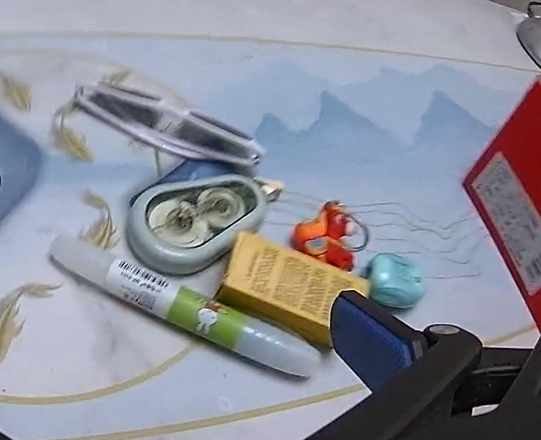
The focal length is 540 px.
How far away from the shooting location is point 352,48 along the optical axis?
0.496m

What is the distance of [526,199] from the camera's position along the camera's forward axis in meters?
0.364

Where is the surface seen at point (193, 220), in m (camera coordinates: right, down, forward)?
(-0.042, 0.000, 0.294)

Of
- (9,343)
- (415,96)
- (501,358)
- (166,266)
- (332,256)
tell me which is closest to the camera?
(501,358)

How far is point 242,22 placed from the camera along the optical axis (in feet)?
1.512

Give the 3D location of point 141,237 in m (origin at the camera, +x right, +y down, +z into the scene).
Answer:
(-0.067, 0.009, 0.277)

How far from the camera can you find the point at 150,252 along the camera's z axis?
276 mm

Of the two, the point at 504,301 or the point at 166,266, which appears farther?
the point at 504,301

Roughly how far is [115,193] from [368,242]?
162mm

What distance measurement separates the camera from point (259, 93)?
40.5cm

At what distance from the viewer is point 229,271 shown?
0.262m

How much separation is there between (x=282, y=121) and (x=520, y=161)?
18.1 centimetres

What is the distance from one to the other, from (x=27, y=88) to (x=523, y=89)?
53.8cm

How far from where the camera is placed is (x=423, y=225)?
0.378m

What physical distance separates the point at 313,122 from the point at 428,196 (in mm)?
104

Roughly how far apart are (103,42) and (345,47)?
227 mm

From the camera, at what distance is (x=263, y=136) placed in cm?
37.6

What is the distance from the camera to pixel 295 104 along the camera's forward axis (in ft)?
1.355

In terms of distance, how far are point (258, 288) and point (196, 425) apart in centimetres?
7.2

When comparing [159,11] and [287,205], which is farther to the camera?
[159,11]

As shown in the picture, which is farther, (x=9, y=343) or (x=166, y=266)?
(x=166, y=266)

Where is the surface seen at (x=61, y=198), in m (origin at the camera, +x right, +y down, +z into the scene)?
(-0.117, -0.011, 0.289)

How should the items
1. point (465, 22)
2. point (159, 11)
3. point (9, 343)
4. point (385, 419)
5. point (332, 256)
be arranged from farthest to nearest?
point (465, 22), point (159, 11), point (332, 256), point (9, 343), point (385, 419)
